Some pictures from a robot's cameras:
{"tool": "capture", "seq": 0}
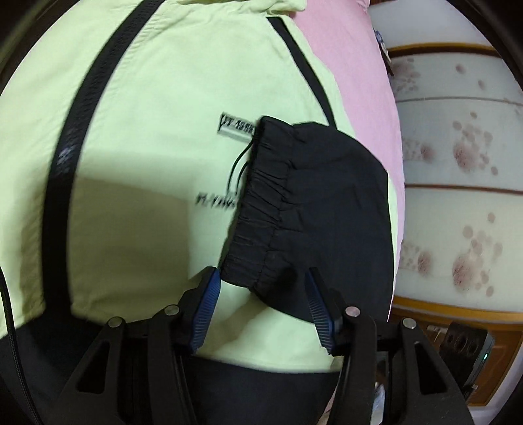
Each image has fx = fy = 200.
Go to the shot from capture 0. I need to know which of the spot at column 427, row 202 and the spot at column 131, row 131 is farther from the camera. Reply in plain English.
Comparing the spot at column 427, row 202 with the spot at column 131, row 131, the object at greater depth is the spot at column 427, row 202.
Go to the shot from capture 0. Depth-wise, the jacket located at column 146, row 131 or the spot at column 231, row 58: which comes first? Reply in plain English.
Of the jacket located at column 146, row 131 and the spot at column 231, row 58, the one in front from the camera's view is the jacket located at column 146, row 131.
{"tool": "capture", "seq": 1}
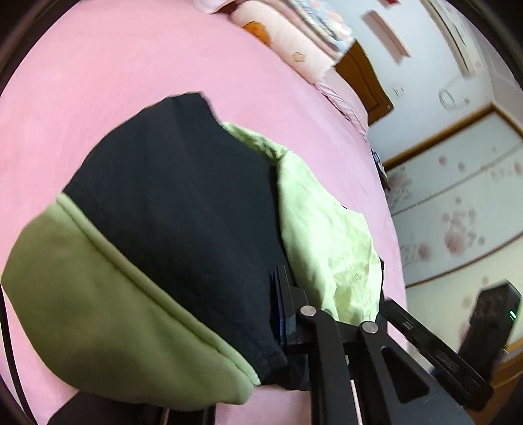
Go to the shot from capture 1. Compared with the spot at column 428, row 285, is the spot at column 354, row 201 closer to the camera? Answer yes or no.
Yes
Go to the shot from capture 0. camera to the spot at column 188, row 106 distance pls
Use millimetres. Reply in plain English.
In camera coordinates, the spot at column 188, row 106 has a depth of 87 millimeters.
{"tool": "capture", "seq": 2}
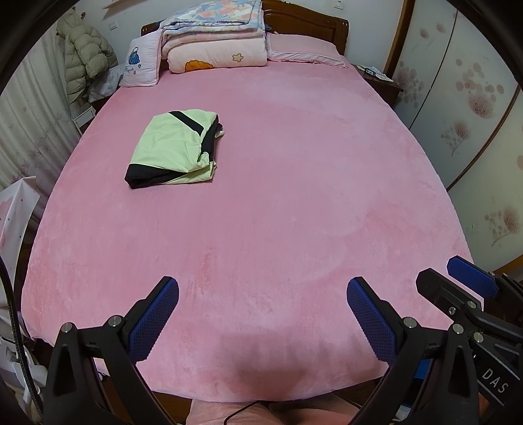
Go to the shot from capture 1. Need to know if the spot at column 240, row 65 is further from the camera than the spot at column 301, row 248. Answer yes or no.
Yes
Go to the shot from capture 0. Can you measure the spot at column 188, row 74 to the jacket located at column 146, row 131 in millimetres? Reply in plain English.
The distance of the spot at column 188, row 74 from the jacket located at column 146, row 131 is about 43 millimeters.
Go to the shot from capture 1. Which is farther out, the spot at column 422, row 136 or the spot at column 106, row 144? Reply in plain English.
Of the spot at column 422, row 136 and the spot at column 106, row 144, the more remote from the camera is the spot at column 422, row 136.
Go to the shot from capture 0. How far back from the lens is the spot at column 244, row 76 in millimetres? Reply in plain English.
The distance between the lens and the spot at column 244, row 76 is 107 millimeters.
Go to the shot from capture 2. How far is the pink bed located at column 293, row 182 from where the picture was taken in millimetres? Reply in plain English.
The pink bed located at column 293, row 182 appears at a camera distance of 522 millimeters.
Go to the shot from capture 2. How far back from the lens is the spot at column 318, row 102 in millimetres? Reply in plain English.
The spot at column 318, row 102 appears at a camera distance of 767 millimeters.
